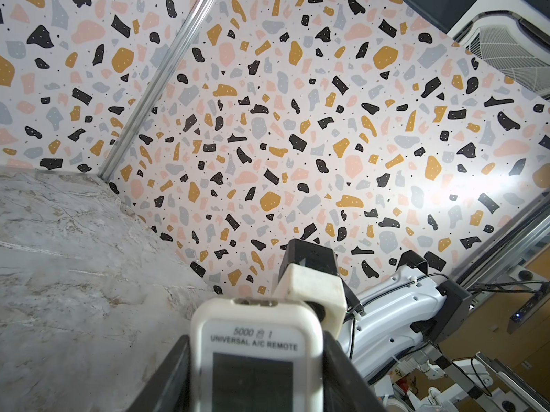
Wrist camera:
Depth check: which is nearer the camera, pixel (51, 297) or pixel (234, 87)? Tell me briefly.
=> It's pixel (51, 297).
Who's farther from the camera here, pixel (29, 174) or pixel (199, 16)? Tell me briefly.
=> My answer is pixel (199, 16).
Which of these is closer to the viewer: pixel (113, 234) or pixel (66, 389)? Tell me briefly.
=> Pixel (66, 389) sits closer.
In this picture, how far from the camera is pixel (80, 156)? A rough figure will do. Tell me briefly.
=> 25 in from the camera.
Checking: how far is pixel (234, 87) from pixel (80, 156)? A rough figure will do. Tell me briefly.
=> They're about 20 in apart.
